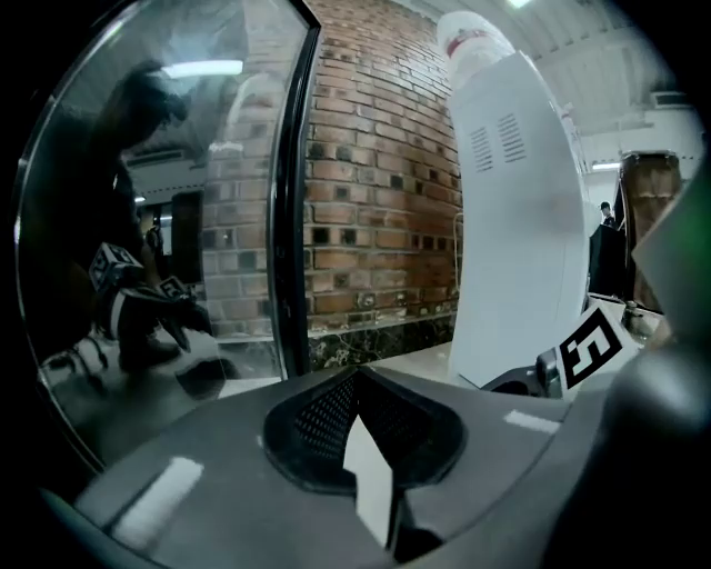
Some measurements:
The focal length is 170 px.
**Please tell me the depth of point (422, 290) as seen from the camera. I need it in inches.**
21.3

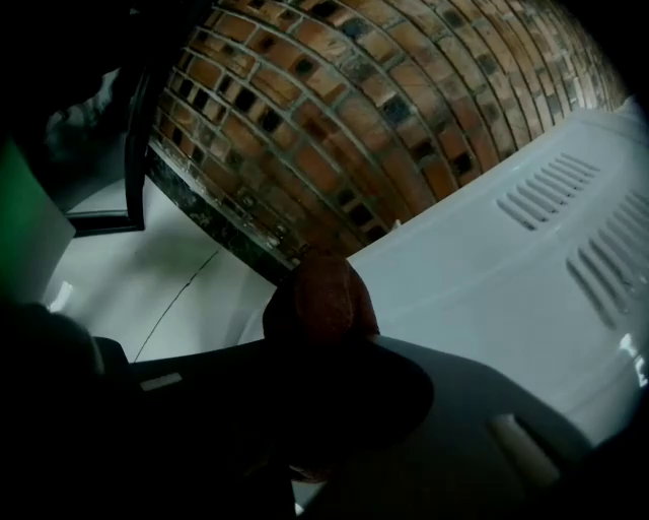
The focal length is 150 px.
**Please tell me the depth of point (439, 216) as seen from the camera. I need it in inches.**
5.4

